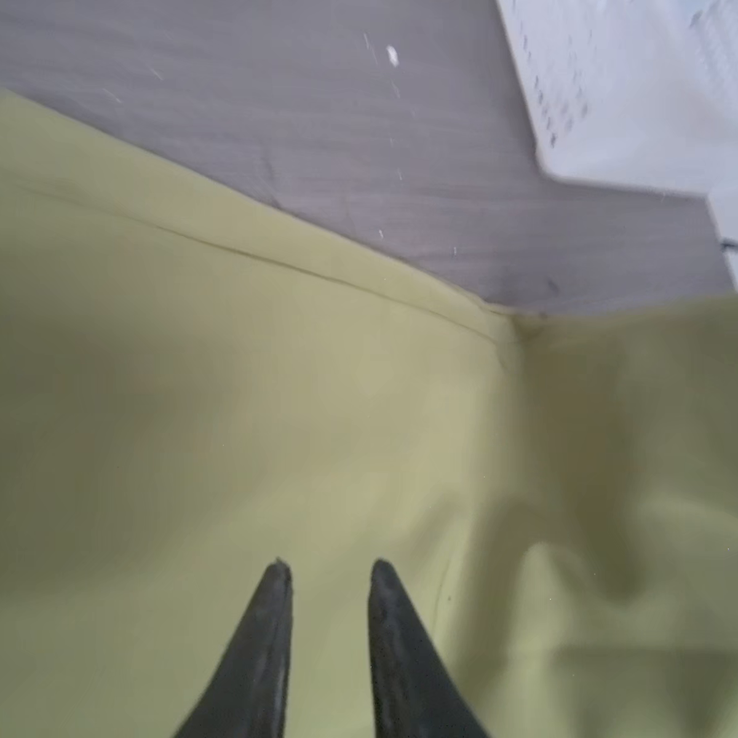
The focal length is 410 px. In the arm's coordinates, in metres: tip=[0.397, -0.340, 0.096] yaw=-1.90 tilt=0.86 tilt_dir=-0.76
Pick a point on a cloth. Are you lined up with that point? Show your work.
Cloth: at (194, 393)
Going straight down, the gripper lands at: (236, 550)
Offset right in the picture ≈ -0.020 m
Offset up in the picture ≈ 0.056 m
Picture right, in the arm's axes = (cos(yaw), sin(yaw)) = (cos(-1.90), sin(-1.90)) = (-0.323, -0.946)
Picture up, in the arm's axes = (-sin(yaw), cos(yaw)) = (0.946, -0.323)
Move = offset right × picture right + offset up × picture up = -0.020 × (-0.323, -0.946) + 0.056 × (0.946, -0.323) = (0.059, 0.001) m
Goal = tip + move = (0.397, -0.340) + (0.059, 0.001) = (0.456, -0.339) m
Length of the move = √(0.059² + 0.001²) = 0.059 m
Lined up (within 0.02 m)? 0.059 ≥ 0.02, so no
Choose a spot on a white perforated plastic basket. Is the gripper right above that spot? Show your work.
White perforated plastic basket: at (682, 96)
Going straight down, the gripper lands at: (236, 550)
Offset right in the picture ≈ 0.193 m
Offset up in the picture ≈ 0.199 m
Picture right, in the arm's axes = (cos(yaw), sin(yaw)) = (cos(-1.90), sin(-1.90)) = (-0.323, -0.946)
Picture up, in the arm's axes = (-sin(yaw), cos(yaw)) = (0.946, -0.323)
Move = offset right × picture right + offset up × picture up = 0.193 × (-0.323, -0.946) + 0.199 × (0.946, -0.323) = (0.126, -0.247) m
Goal = tip + move = (0.397, -0.340) + (0.126, -0.247) = (0.523, -0.587) m
Length of the move = √(0.126² + (-0.247)²) = 0.277 m
Lined up (within 0.02 m)? 0.277 ≥ 0.02, so no
